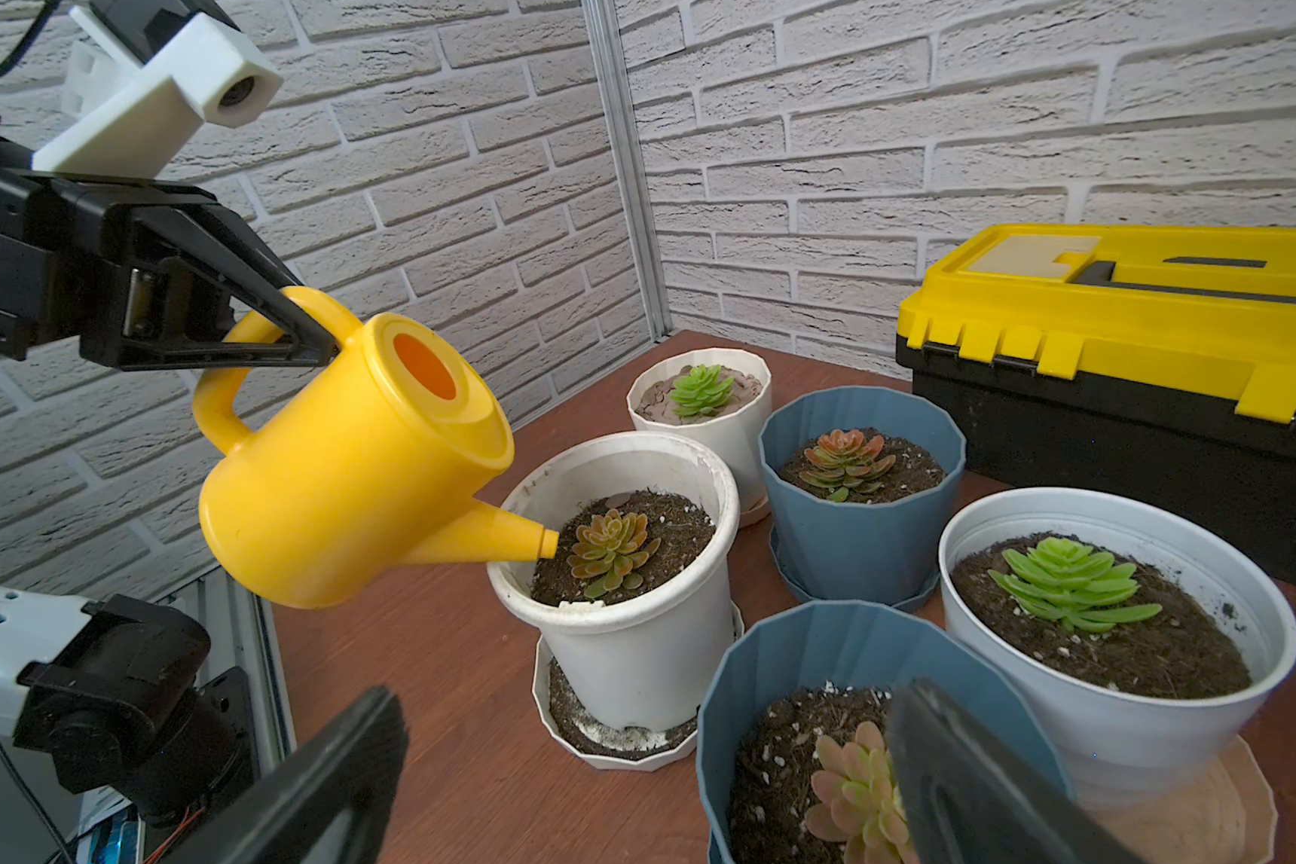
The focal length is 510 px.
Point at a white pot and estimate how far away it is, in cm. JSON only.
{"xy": [1135, 744], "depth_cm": 20.9}
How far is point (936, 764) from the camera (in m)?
0.088
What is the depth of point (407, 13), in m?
0.633
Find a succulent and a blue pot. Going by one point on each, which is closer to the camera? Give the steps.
Succulent: at (1064, 581), depth ~ 25.9 cm
Blue pot: at (853, 550), depth ~ 33.8 cm
Depths: 25.9 < 33.8
Closer to the camera: succulent
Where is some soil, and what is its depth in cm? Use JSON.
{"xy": [1169, 656], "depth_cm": 23.9}
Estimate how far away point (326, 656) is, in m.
0.487
